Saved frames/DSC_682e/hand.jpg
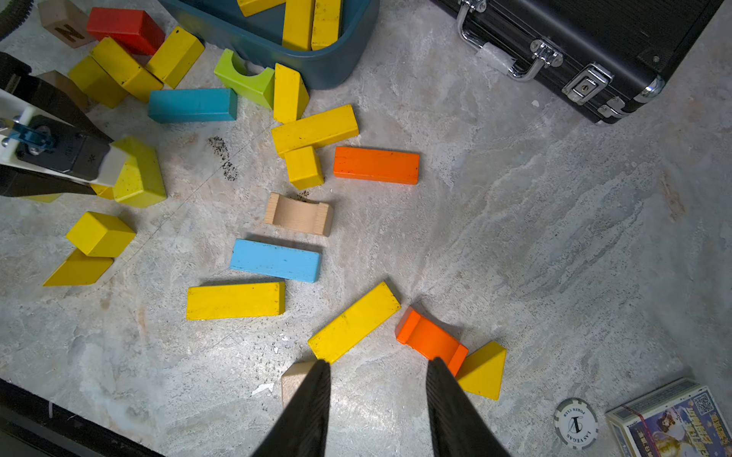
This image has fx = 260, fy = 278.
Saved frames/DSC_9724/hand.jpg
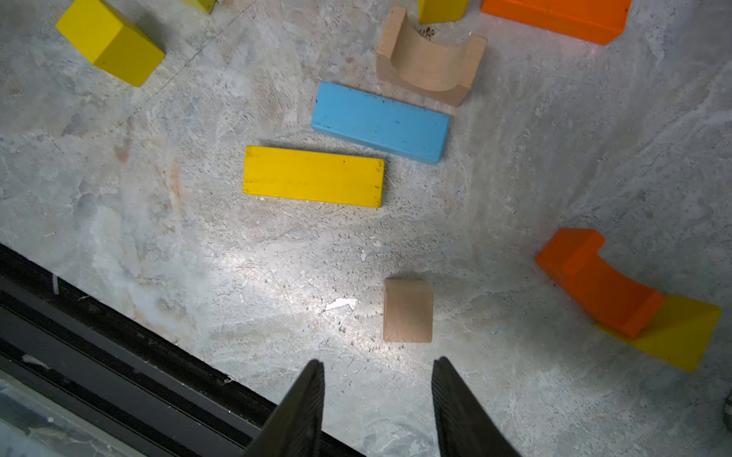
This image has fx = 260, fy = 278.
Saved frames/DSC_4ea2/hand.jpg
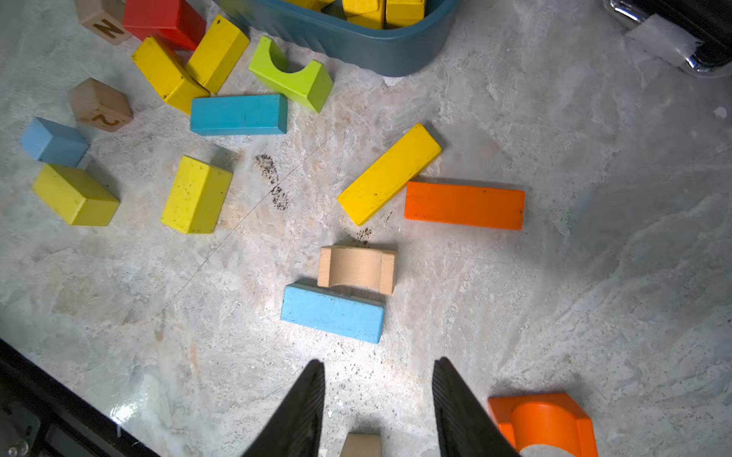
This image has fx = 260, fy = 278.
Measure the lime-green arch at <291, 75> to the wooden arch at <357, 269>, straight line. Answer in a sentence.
The 3D distance between the lime-green arch at <291, 75> and the wooden arch at <357, 269> comes to 16.0 centimeters.
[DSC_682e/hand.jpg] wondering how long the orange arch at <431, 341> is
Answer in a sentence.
A ruler laid along the orange arch at <431, 341> would read about 6.5 centimeters.
